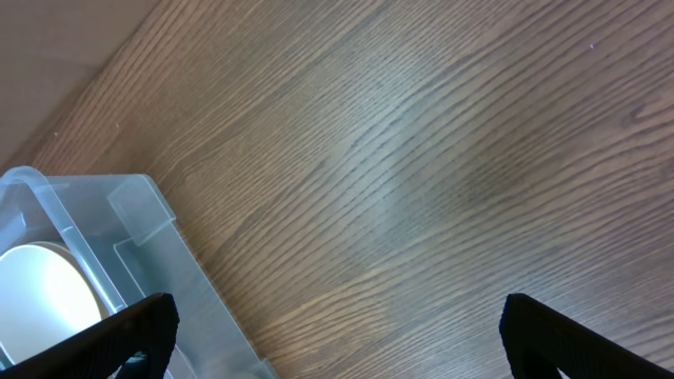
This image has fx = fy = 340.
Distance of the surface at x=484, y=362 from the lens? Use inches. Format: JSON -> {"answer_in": 13.5}
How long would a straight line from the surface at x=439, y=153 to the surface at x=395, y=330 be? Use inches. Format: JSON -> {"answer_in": 7.6}
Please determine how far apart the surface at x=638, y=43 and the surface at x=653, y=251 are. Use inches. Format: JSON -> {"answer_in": 6.8}
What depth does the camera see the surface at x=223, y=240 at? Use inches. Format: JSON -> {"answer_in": 16.0}
